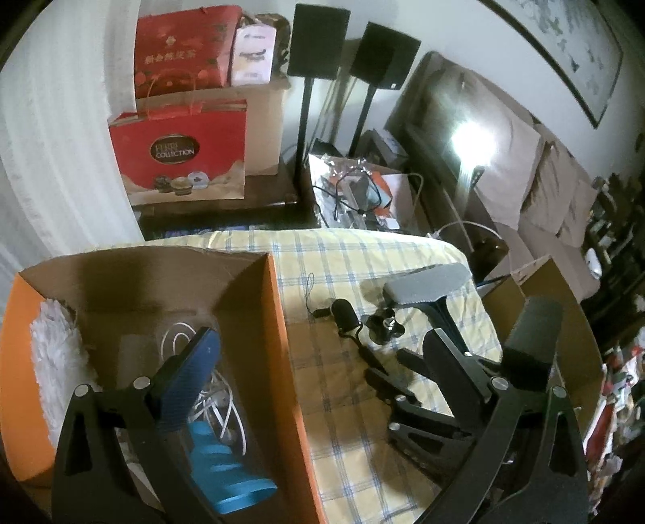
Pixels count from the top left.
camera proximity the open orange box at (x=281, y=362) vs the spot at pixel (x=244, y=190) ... the open orange box at (x=281, y=362)
